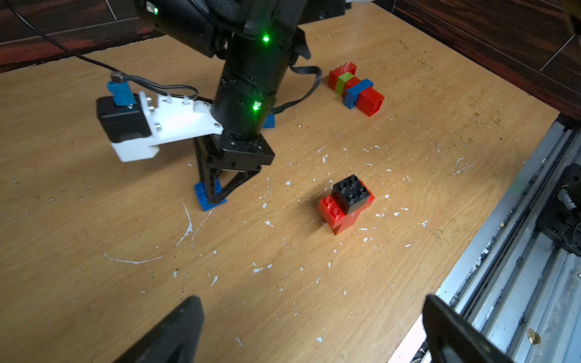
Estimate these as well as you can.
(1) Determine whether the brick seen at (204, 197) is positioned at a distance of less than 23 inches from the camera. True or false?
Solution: True.
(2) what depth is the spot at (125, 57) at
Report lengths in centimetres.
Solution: The camera is 47.2 centimetres from the spot at (125, 57).
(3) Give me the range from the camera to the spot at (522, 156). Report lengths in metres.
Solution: It's roughly 0.407 metres from the lens.
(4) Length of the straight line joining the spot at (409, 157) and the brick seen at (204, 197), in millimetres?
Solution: ~339 millimetres
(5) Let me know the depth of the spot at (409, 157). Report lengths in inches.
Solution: Its depth is about 15.2 inches.
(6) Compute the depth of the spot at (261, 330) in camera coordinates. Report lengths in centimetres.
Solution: That's 24.7 centimetres.
